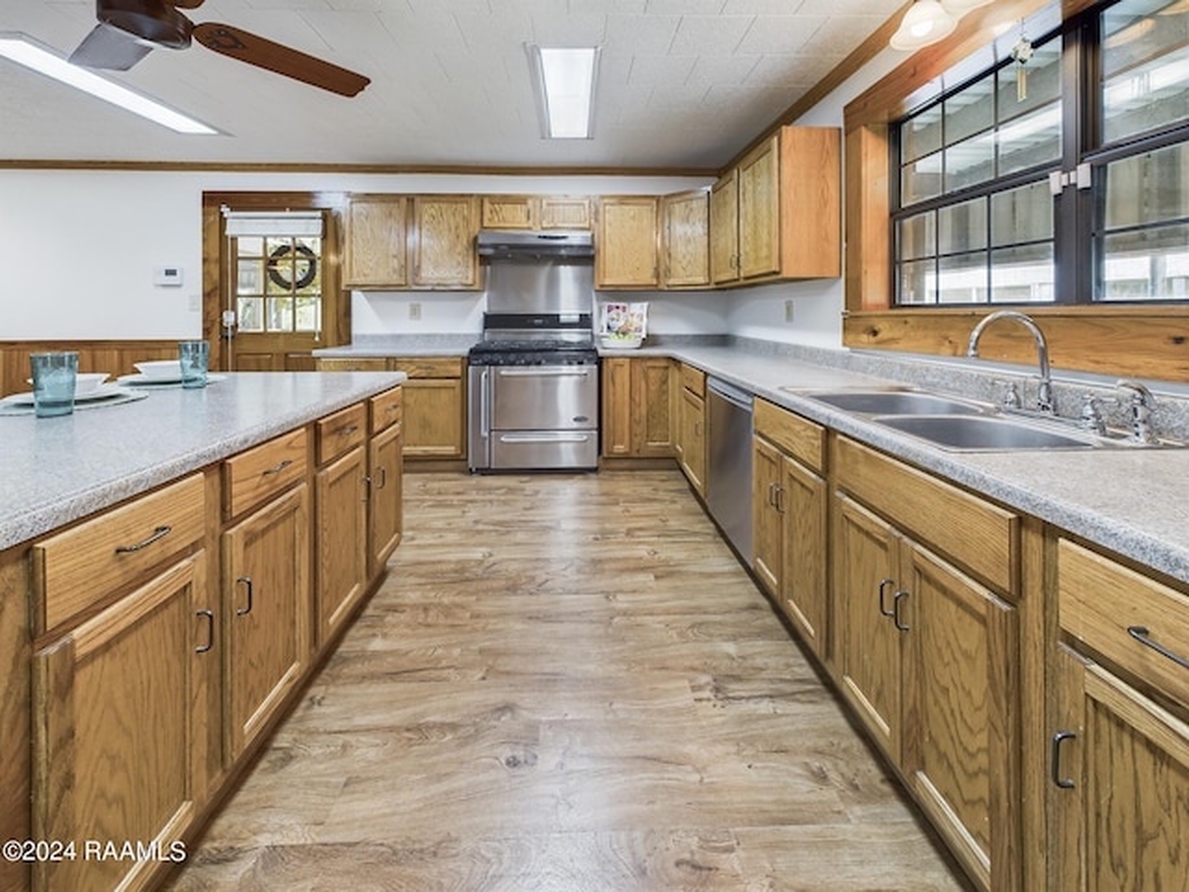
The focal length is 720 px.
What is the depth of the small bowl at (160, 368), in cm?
237.9
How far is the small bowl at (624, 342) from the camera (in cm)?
553.5
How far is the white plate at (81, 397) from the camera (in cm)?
193.4
